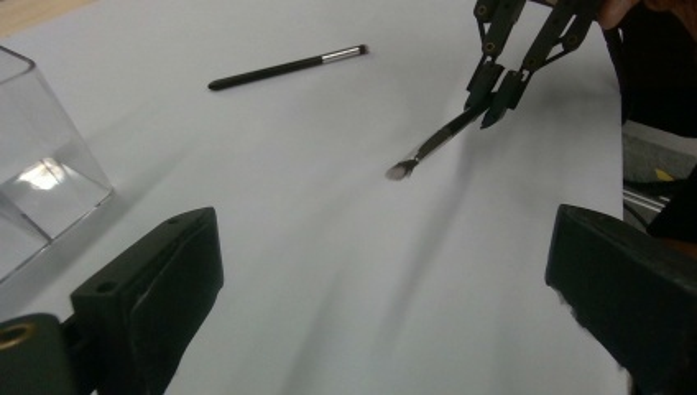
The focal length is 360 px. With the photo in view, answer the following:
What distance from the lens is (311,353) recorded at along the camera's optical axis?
174 millimetres

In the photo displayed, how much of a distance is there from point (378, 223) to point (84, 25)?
32.2 centimetres

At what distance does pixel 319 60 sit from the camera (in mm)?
321

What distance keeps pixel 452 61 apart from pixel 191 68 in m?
0.24

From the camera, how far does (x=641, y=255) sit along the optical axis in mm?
66

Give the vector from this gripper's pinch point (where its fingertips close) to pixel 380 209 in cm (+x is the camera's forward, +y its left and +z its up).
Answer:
(12.0, -1.1, 0.0)

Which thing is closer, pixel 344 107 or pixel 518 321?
pixel 518 321

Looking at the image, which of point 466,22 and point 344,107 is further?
point 466,22

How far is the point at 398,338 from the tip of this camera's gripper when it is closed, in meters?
0.10

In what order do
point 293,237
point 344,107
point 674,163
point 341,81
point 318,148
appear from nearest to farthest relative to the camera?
point 293,237, point 318,148, point 344,107, point 341,81, point 674,163

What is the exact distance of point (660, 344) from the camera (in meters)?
0.06

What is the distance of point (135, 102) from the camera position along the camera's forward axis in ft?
0.87

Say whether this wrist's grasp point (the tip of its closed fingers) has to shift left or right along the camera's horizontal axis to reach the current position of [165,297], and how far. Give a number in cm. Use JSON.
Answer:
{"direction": "left", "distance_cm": 4.4}

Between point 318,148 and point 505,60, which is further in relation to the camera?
point 505,60

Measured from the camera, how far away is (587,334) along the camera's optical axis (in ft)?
0.64

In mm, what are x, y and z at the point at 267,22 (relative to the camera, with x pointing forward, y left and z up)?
(359, 83, 177)

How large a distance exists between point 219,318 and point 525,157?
246 mm

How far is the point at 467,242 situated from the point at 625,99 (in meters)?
0.27

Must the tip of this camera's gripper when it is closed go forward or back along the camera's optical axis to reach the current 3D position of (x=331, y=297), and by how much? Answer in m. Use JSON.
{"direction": "forward", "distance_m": 0.080}

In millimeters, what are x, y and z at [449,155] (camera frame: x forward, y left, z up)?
(272, -76, 32)

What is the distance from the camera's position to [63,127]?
170 millimetres

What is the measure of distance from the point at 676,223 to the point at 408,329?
45.1 cm

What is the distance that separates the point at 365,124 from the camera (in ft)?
0.93

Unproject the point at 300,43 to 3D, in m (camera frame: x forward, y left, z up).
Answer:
(0.343, 0.048, 0.148)

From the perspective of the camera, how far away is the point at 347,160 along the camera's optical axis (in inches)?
10.10

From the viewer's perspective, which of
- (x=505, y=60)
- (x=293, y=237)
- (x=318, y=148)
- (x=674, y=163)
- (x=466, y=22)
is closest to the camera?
(x=293, y=237)

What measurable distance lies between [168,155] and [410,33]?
0.904ft
